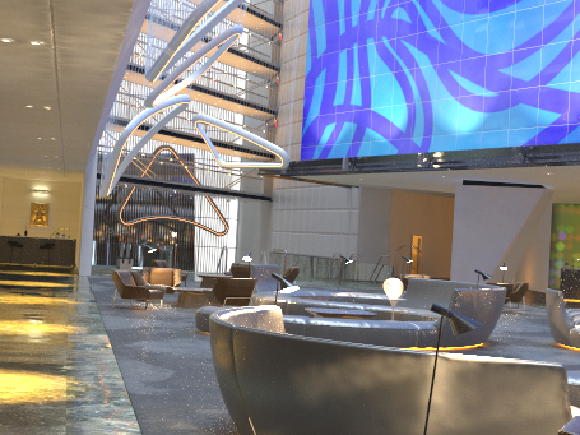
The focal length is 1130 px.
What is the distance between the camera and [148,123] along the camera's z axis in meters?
53.9

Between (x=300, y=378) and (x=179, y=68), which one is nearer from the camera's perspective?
(x=300, y=378)

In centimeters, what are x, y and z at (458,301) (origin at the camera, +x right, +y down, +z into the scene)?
(265, 132, 1768)

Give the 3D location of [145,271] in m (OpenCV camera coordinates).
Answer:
(-3.31, 1.24, 26.15)

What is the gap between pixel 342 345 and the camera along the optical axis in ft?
23.6

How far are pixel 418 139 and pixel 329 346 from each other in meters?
33.9

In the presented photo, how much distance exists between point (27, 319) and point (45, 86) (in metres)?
5.56

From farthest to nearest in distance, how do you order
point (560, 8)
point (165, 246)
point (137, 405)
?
point (165, 246) → point (560, 8) → point (137, 405)

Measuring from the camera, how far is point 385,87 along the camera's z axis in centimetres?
4291

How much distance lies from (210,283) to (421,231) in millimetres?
25518

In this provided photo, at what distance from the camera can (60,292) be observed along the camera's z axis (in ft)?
89.7

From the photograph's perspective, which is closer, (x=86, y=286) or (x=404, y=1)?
(x=86, y=286)

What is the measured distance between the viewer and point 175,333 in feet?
59.3

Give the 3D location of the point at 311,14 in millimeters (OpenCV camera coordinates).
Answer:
(938, -8657, 48411)

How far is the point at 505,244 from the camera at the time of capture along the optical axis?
40.3 meters

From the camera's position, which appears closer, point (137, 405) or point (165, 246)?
point (137, 405)

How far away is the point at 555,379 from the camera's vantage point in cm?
660

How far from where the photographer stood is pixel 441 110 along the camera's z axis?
3956cm

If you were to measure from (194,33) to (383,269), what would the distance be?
1758cm

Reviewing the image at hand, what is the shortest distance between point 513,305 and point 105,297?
13.1 m

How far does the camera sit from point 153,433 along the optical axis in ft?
30.0

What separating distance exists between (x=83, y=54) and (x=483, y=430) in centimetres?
700

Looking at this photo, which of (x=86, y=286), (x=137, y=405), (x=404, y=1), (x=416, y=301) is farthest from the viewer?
(x=404, y=1)
